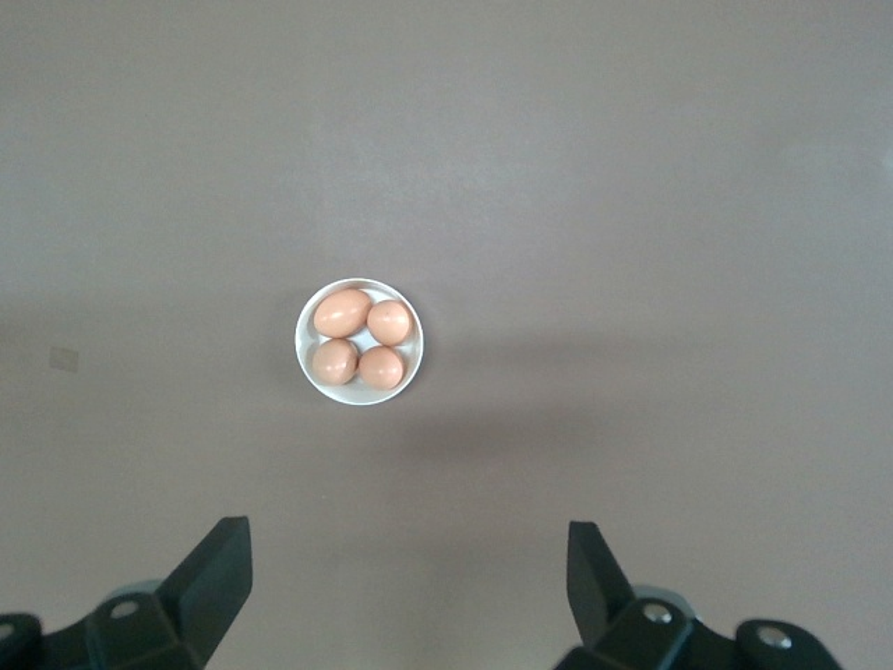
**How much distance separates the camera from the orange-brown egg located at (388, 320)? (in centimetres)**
49.5 centimetres

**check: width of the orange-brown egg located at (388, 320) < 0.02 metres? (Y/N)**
N

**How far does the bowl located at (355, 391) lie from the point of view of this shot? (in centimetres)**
51.3 centimetres

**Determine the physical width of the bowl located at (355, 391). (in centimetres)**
12.1 centimetres

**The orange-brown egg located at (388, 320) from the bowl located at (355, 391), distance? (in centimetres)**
7.7 centimetres

